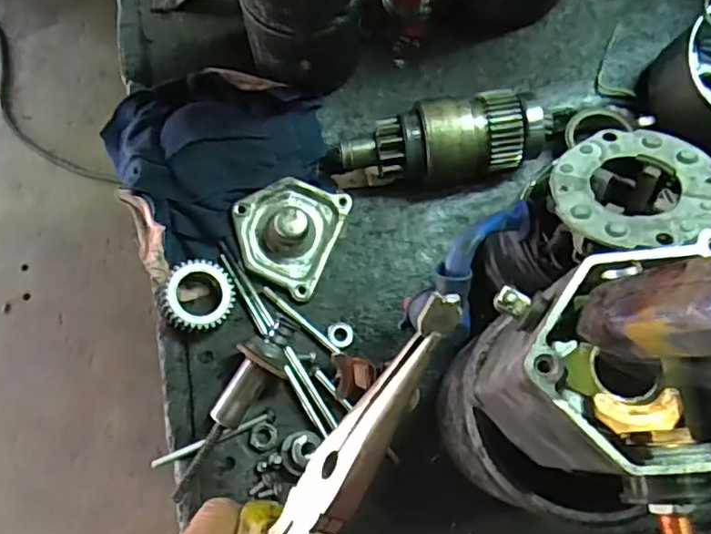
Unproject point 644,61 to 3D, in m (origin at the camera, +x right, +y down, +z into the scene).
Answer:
(0.210, -0.150, 0.462)

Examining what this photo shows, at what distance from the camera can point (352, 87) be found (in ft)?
1.522

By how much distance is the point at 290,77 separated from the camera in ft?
1.380

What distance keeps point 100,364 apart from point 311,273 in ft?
3.399

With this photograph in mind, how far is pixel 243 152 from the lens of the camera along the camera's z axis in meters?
0.429

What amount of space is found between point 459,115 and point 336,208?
0.337ft

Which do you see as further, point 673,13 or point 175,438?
point 673,13

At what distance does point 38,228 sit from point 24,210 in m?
0.057

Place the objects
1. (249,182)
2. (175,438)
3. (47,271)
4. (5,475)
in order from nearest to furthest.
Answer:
1. (175,438)
2. (249,182)
3. (5,475)
4. (47,271)

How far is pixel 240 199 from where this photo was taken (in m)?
0.423

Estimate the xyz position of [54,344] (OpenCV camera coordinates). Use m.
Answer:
(-0.649, 0.165, 1.247)

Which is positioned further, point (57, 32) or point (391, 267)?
point (57, 32)

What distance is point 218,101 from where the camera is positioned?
1.465ft

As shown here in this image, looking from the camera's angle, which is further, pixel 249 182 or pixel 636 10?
pixel 636 10

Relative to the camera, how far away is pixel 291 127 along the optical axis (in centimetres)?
44.5

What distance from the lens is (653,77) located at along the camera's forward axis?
1.430 ft

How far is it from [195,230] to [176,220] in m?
0.015

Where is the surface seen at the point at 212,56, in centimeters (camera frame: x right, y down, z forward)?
(-11.2, -16.3, 46.5)

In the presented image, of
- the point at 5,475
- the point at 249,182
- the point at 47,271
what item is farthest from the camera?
the point at 47,271

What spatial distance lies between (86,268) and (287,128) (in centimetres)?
101.1

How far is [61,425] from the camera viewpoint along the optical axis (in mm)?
1217

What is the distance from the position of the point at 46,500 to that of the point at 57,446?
113mm

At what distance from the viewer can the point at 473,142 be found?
403mm
